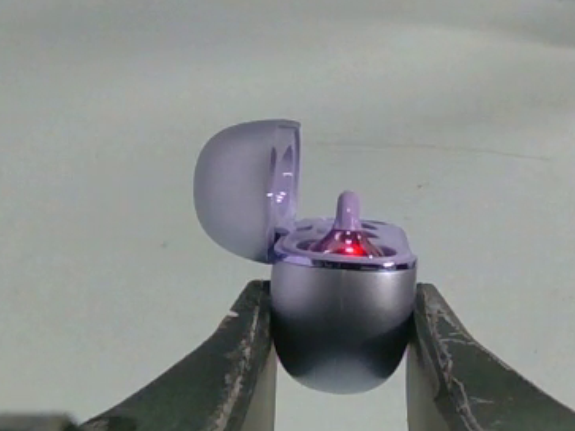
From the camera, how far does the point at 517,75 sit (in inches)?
18.77

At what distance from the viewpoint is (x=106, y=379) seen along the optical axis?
0.404 metres

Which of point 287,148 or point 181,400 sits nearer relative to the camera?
point 181,400

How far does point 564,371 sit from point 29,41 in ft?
1.412

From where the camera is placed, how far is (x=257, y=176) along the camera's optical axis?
12.4 cm

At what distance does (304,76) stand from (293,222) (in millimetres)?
374

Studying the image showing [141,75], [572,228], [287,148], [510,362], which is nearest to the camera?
[287,148]

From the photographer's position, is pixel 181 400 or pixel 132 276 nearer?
pixel 181 400

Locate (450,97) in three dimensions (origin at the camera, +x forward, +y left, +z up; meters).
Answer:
(0.472, -0.116, 0.083)

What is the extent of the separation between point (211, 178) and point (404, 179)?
1.092 ft

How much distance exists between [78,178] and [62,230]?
38 mm

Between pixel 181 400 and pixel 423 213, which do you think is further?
pixel 423 213

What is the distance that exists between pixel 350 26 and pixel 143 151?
0.176m

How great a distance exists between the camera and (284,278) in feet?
0.397

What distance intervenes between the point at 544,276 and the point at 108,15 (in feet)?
1.191

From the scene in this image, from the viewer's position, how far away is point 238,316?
12.2 cm

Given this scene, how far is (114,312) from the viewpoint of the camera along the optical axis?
42.1 centimetres

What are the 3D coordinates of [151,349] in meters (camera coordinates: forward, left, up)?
(0.410, 0.078, -0.078)

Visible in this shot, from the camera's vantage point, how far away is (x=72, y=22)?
520 mm

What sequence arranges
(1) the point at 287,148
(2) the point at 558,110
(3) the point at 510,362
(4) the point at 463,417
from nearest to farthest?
(4) the point at 463,417 → (1) the point at 287,148 → (3) the point at 510,362 → (2) the point at 558,110

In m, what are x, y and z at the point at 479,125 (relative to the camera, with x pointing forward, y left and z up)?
(0.460, -0.133, 0.062)

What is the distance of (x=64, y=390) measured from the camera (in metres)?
0.403

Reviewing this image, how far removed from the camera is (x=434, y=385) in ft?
0.300
